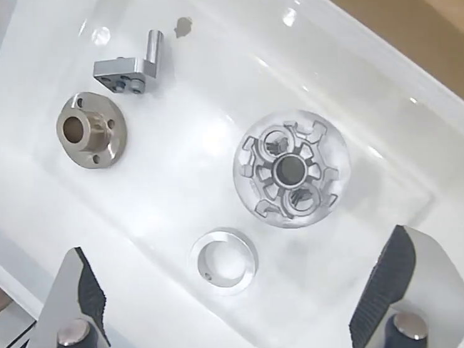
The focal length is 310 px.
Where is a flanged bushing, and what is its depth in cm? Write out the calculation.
Location: (92, 131)
Opposite edges: (71, 98), (114, 162)
Size in the image = sqrt((114 - 71)**2 + (162 - 98)**2) = 77 px
Actual size ~ 5.5 cm
Depth = focal length * actual size / size in the image = 310 * 5.5 / 77 = 22.1 cm
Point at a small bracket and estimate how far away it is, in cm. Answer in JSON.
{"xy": [132, 65], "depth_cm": 19.2}
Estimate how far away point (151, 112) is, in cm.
22.4
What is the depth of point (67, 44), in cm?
22.6
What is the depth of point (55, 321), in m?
0.09
